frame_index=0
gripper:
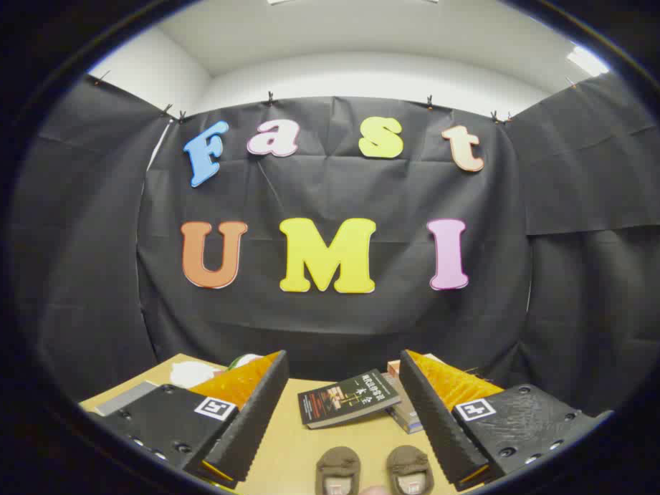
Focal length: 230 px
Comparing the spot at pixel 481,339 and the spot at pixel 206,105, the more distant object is the spot at pixel 206,105.
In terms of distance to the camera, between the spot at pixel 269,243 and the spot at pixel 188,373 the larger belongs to the spot at pixel 269,243.
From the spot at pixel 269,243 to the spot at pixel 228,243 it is 17.8 cm.
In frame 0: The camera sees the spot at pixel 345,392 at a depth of 50.4 cm.
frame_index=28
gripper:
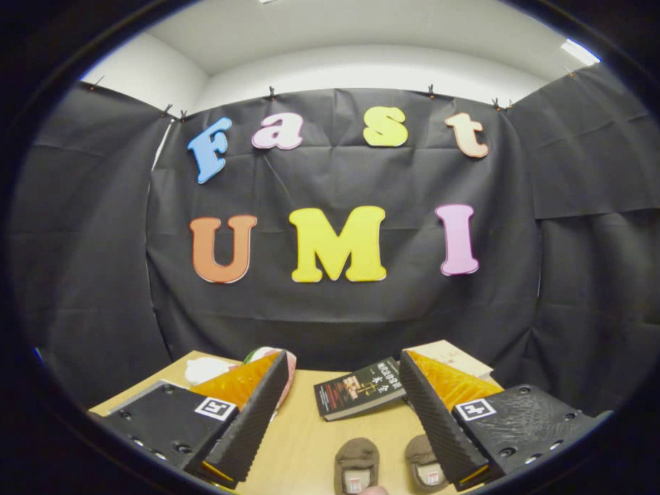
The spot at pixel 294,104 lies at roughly 90.0 cm from the camera.
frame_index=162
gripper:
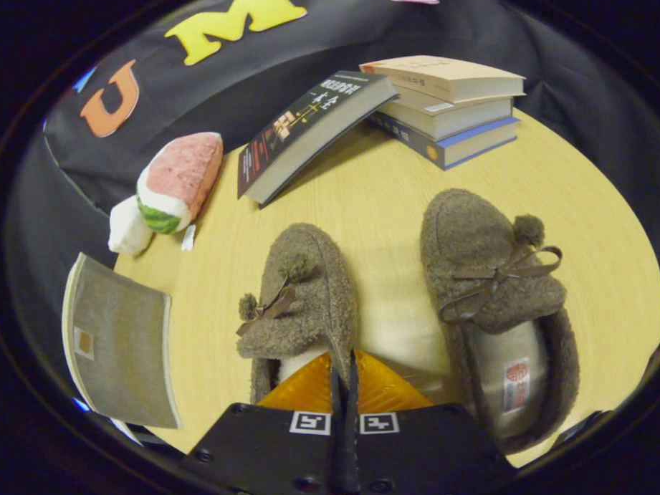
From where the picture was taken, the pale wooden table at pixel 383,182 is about 27.8 cm away.
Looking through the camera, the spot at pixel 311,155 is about 27.5 cm away.
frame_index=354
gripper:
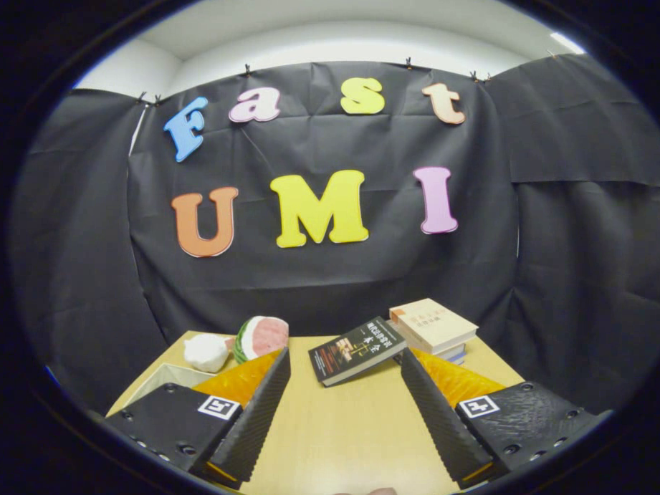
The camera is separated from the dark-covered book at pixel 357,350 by 56.2 cm.
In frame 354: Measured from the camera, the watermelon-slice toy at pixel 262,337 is 59.4 cm away.
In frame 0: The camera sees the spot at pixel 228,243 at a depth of 87.4 cm.
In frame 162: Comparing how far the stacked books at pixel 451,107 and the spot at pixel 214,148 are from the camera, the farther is the spot at pixel 214,148.
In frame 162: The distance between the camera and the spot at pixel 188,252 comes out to 34.5 cm.
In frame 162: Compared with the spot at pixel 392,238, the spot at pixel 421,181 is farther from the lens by 3.5 cm.
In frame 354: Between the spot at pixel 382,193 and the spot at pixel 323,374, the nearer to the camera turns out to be the spot at pixel 323,374.
